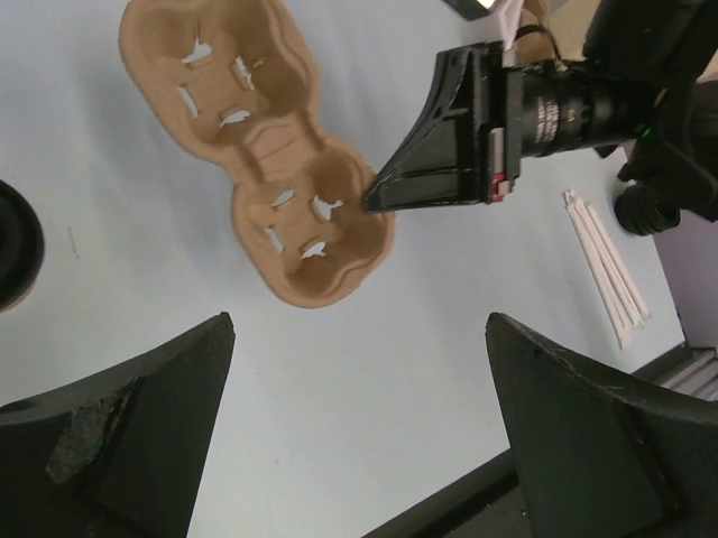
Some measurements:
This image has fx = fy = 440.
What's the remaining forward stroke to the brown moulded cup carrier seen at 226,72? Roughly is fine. That'd be 8 in.
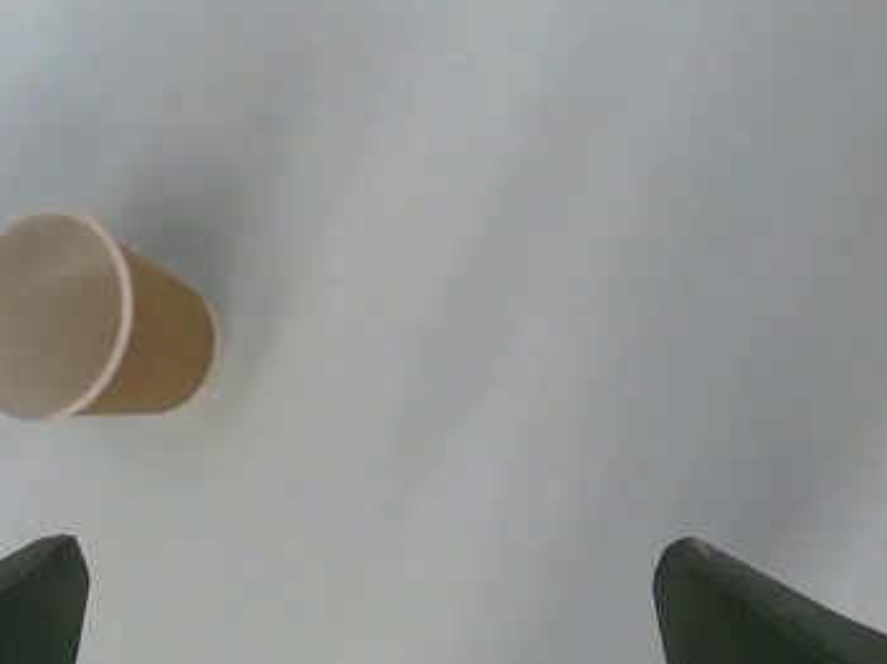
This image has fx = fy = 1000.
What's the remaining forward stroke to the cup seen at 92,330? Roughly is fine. That'd be 9 in.
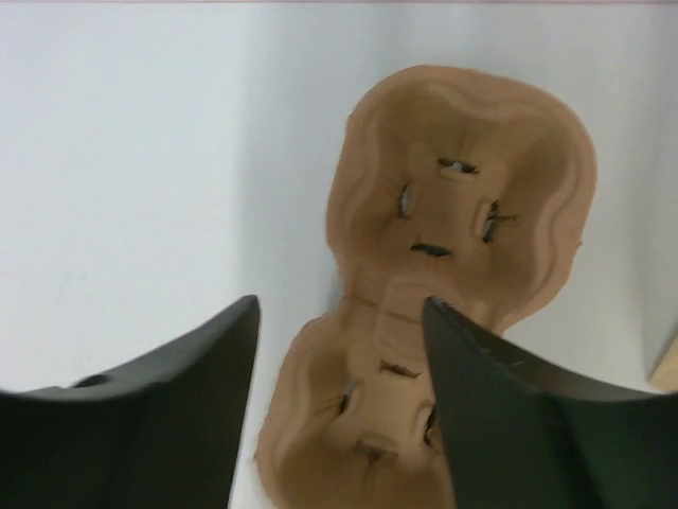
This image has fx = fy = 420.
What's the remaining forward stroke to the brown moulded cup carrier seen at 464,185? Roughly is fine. That'd be 3 in.
